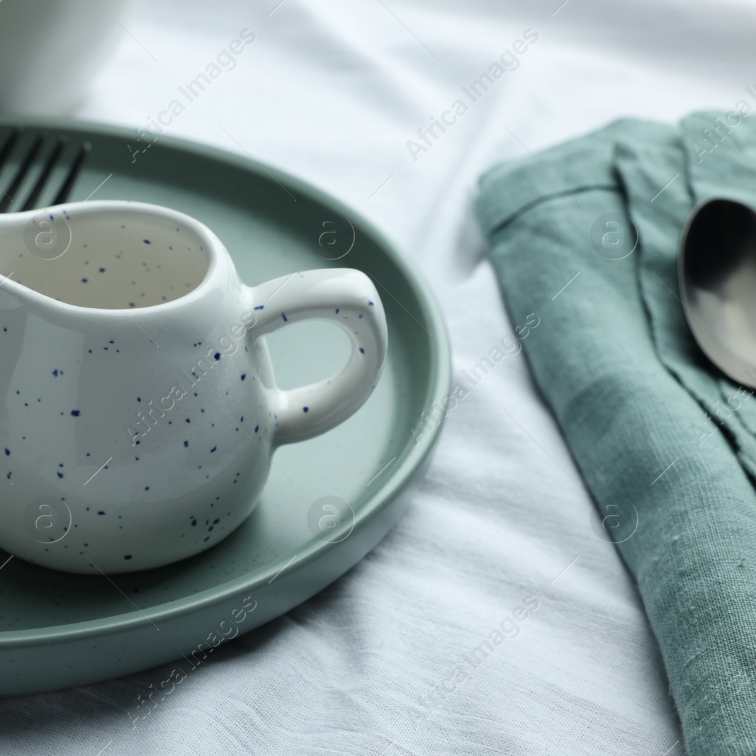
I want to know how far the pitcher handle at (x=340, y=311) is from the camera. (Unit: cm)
The camera is 33.6 centimeters from the pitcher handle at (x=340, y=311).
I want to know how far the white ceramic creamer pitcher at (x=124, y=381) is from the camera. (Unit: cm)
The camera is 32.3 centimeters from the white ceramic creamer pitcher at (x=124, y=381).
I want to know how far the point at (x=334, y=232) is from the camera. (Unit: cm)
The camera is 46.0 centimeters from the point at (x=334, y=232).
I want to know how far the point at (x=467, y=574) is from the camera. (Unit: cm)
The camera is 37.3 centimeters from the point at (x=467, y=574).
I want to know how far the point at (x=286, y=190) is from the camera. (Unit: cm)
The camera is 47.7 centimeters from the point at (x=286, y=190).
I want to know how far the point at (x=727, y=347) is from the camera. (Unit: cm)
The camera is 41.5 centimeters from the point at (x=727, y=347).
